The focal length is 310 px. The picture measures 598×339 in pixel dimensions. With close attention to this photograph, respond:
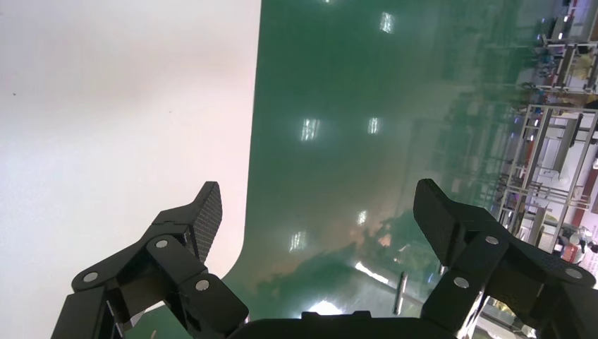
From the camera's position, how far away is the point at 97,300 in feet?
0.254

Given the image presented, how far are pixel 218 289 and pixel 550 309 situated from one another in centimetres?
9.2

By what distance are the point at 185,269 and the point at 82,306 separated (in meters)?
0.025

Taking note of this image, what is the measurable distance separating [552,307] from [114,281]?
12.3cm

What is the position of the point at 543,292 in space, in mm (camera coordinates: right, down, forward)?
(70, 35, 88)

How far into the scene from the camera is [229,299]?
76 millimetres

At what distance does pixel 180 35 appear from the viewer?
0.281 meters

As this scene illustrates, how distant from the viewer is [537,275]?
89 mm

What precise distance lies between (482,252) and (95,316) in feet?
0.347

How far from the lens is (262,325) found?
0.068 meters

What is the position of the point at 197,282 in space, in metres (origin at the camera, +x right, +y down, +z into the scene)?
(-0.028, 0.029, 0.082)

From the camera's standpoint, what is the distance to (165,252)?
0.307ft

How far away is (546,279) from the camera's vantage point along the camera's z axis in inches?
3.42

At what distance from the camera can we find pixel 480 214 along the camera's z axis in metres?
0.116

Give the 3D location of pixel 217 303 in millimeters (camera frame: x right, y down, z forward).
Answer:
(-21, 32, 75)

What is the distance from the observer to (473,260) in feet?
0.289
